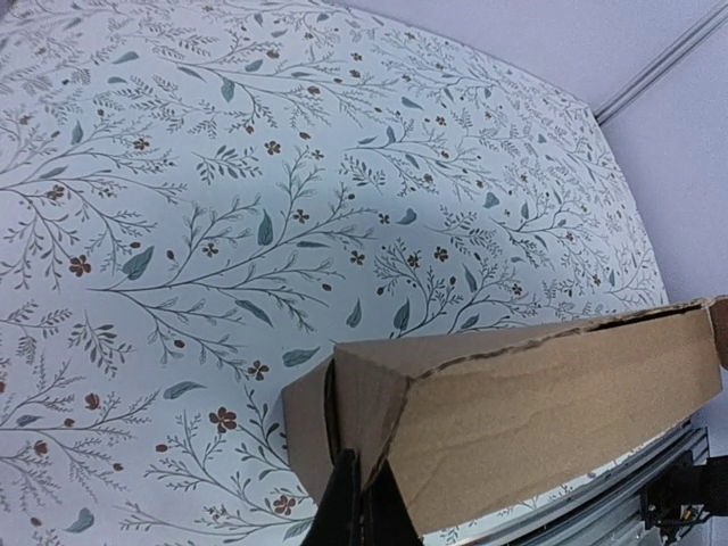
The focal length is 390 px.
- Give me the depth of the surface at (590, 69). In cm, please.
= 65.3
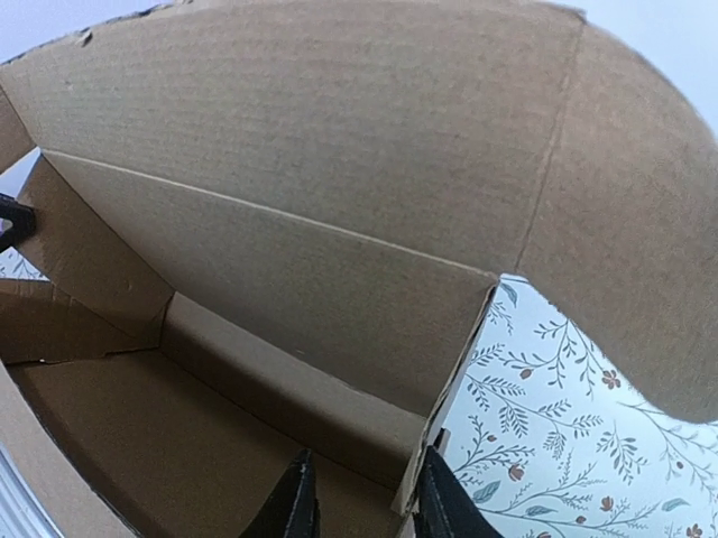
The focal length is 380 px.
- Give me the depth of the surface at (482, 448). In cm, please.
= 24.7
